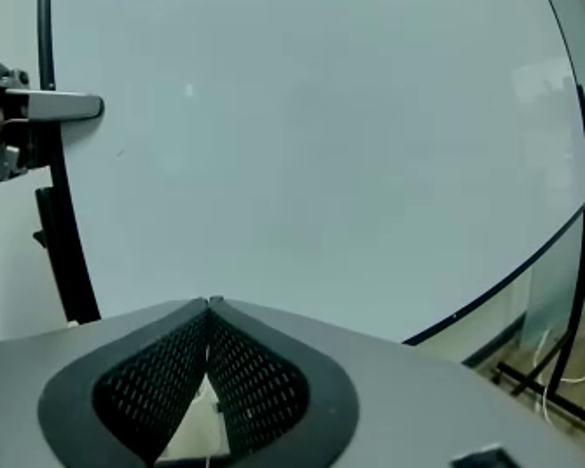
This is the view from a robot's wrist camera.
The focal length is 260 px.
Q: How far does the camera sit from the whiteboard at column 350, row 107 (metres)?
A: 0.293 m
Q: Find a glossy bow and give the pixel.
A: glossy bow not visible
